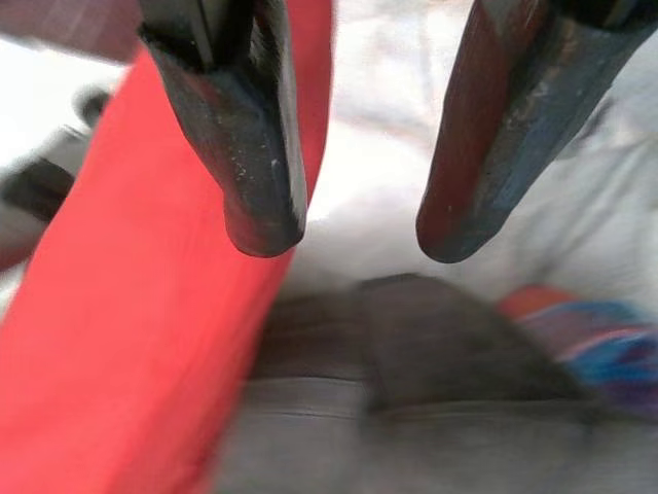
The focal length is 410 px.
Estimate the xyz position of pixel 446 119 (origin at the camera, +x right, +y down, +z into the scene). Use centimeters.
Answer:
(2.2, -2.5, 7.8)

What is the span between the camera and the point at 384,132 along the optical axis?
0.724 meters

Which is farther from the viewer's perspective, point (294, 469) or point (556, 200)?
point (556, 200)

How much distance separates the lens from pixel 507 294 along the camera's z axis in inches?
33.99

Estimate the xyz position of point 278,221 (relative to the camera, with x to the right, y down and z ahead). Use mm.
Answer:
(-10, -6, 77)

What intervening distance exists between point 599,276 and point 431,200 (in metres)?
0.948

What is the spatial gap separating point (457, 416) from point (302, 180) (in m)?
0.338

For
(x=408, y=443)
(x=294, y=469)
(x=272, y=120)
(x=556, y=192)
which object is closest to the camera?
(x=272, y=120)

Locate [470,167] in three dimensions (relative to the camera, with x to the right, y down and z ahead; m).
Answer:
(0.023, -0.014, 0.068)

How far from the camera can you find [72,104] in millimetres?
614

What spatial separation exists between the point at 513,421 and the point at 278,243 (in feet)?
1.091

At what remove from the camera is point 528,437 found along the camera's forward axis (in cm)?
32.5

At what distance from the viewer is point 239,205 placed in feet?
0.228

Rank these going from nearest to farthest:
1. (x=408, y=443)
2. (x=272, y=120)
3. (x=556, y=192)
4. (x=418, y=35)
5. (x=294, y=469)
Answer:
(x=272, y=120) < (x=408, y=443) < (x=294, y=469) < (x=418, y=35) < (x=556, y=192)

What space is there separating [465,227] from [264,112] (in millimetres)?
47

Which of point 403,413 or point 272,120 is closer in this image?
point 272,120

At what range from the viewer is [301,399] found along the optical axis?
1.481 ft

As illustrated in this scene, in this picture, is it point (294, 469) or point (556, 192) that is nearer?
point (294, 469)

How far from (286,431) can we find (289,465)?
0.124 ft

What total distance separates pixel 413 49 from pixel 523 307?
514 millimetres

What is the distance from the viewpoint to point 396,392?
42.6cm

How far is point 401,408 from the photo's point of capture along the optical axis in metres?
0.392

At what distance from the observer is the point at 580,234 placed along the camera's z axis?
32.70 inches
